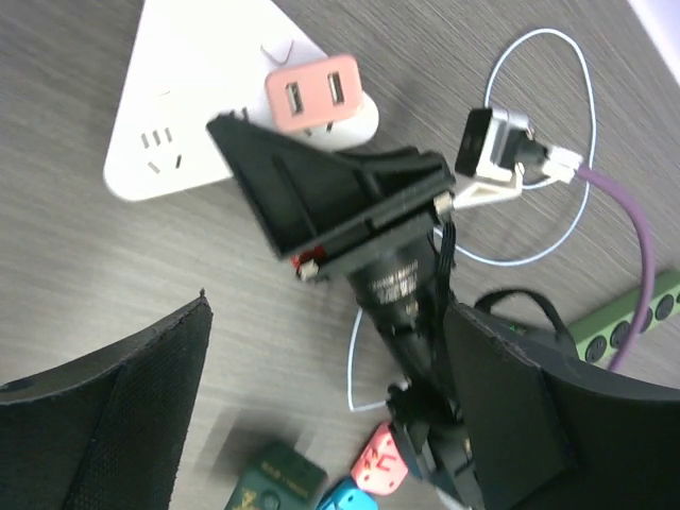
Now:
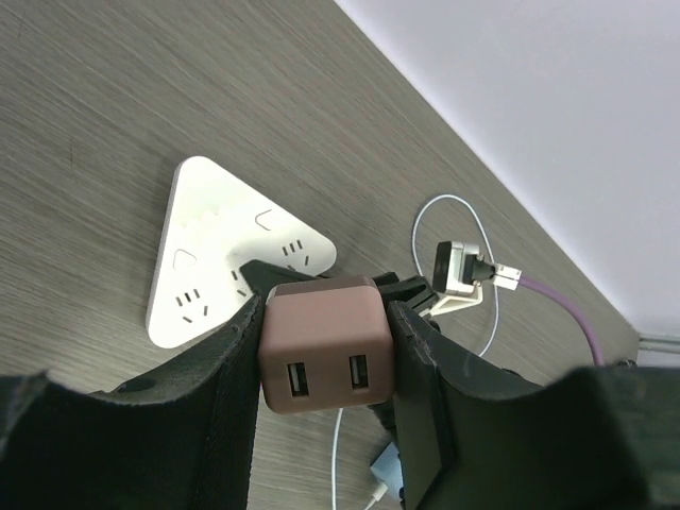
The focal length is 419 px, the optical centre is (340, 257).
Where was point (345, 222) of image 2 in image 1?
[393, 65]
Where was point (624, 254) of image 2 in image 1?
out of view
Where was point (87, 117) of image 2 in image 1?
out of view
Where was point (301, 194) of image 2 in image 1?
[330, 22]
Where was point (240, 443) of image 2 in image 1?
on the gripper
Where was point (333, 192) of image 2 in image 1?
[377, 20]
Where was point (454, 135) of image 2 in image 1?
out of view
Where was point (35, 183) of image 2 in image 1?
out of view
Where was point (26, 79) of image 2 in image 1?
out of view
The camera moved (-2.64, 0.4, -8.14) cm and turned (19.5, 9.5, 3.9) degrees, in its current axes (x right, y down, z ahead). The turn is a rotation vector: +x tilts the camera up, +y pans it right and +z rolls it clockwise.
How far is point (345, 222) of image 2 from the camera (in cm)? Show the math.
Same point in image 1: (393, 65)
Lens distortion: small
With the camera's turn undone = (393, 65) rotated by (-19.5, -9.5, -3.9) degrees = (314, 220)
Disparity in x = 314 − 345 = -31 px
Pixels from centre = 314 − 340 = -26 px
Depth = (focal length × move right − pixels from centre × move ahead) ÷ disparity = (419 × (-2.64) − (-26) × (-8.14)) ÷ (-31) = (-1106.16 − 211.64) ÷ (-31) = -1317.8 ÷ (-31) = 42.5 cm
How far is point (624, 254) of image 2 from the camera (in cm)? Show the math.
Same point in image 1: out of view, so can't triangulate
Depth by eye ≈ 64.2 cm
